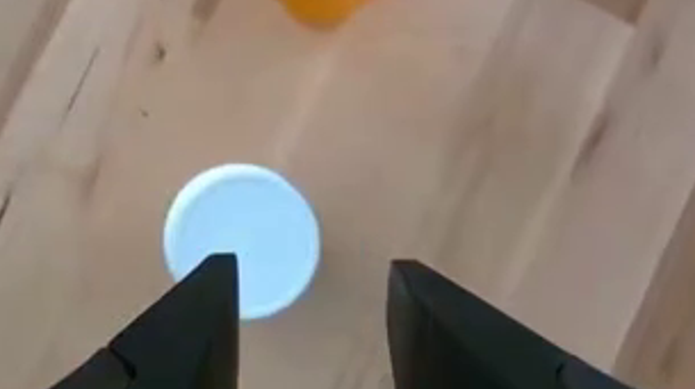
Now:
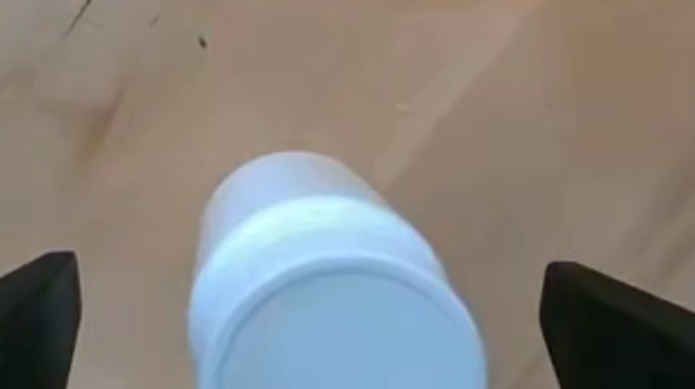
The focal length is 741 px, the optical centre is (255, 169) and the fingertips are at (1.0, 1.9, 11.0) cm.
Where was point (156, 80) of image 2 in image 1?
[121, 141]
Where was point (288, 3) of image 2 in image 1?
[192, 80]
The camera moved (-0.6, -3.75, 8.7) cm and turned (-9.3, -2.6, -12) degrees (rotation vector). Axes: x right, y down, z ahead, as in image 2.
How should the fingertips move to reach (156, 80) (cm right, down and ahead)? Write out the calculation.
In image 1: (121, 141)
Lens distortion: small
Corrected for the turn = (121, 141) rotated by (9.3, 2.6, 12) degrees = (174, -4)
Shift in y = -4 - 80 = -84 px
Pixels from centre = -4 - 169 = -173 px
Depth = (focal length × move down - pixels from centre × move ahead) / shift = (741 × (-3.75) - (-173) × 8.7) / (-84) = (-2778.75 - (-1505.1)) / (-84) = -1273.65 / (-84) = 15.2 cm
Right of the camera = (x - centre x) × depth / focal length = (156 - 255) × 15.2 / 741 = -2.0 cm
Down from the camera = (y - centre y) × depth / focal length = (80 - 169) × 15.2 / 741 = -1.8 cm
Offset = (right, down, depth) - fingertips = (-2.0, -1.8, 15.2) - (1.0, 1.9, 11.0) = (-3.0, -3.7, 4.2) cm
Is that point where the fingertips would close? no
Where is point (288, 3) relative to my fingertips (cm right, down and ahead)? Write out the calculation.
In image 1: (192, 80)
Lens distortion: small
Corrected for the turn = (192, 80) rotated by (9.3, 2.6, 12) degrees = (257, -52)
Shift in y = -52 - 3 = -55 px
Pixels from centre = -52 - 169 = -221 px
Depth = (focal length × move down - pixels from centre × move ahead) / shift = (741 × (-3.75) - (-221) × 8.7) / (-55) = (-2778.75 - (-1922.7)) / (-55) = -856.05 / (-55) = 15.6 cm
Right of the camera = (x - centre x) × depth / focal length = (288 - 255) × 15.6 / 741 = 0.7 cm
Down from the camera = (y - centre y) × depth / focal length = (3 - 169) × 15.6 / 741 = -3.5 cm
Offset = (right, down, depth) - fingertips = (0.7, -3.5, 15.6) - (1.0, 1.9, 11.0) = (-0.3, -5.4, 4.6) cm
Is that point where the fingertips would close? no
